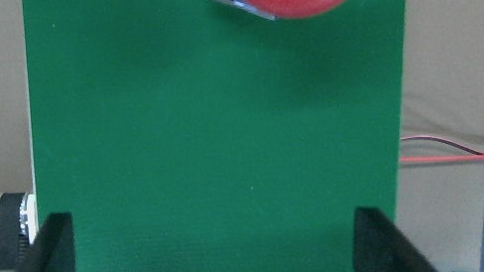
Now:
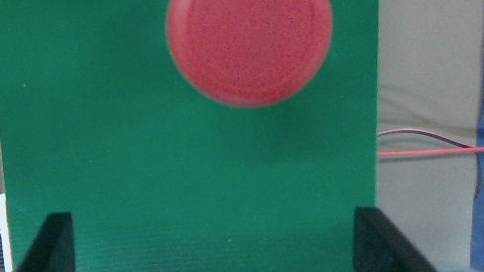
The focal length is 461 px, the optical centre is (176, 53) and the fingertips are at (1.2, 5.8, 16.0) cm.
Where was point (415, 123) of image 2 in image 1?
[430, 130]
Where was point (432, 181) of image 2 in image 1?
[446, 187]
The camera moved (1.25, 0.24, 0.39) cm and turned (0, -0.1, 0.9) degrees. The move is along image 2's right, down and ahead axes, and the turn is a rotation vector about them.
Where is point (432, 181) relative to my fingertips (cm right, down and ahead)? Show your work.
Same point in image 1: (446, 187)
Lens distortion: small
With the camera's turn undone = (446, 187) rotated by (0, 0.1, -0.9) degrees = (449, 183)
Shift in x = 449 - 432 = 17 px
Pixels from centre = 449 - 176 = 273 px
Depth = (focal length · move right - pixels from centre · move ahead) / shift = (461 · 1.25 - 273 · 0.39) / 17 = (576.25 - 106.47) / 17 = 469.78 / 17 = 27.6 cm
Right of the camera = (x - centre x) · depth / focal length = (432 - 176) · 27.6 / 461 = 15.3 cm
Down from the camera = (y - centre y) · depth / focal length = (181 - 53) · 27.6 / 461 = 7.7 cm
From the fingertips = (right, down, depth) - fingertips = (15.3, 7.7, 27.6) - (1.2, 5.8, 16.0) = (14.1, 1.9, 11.6) cm
Between the fingers? no
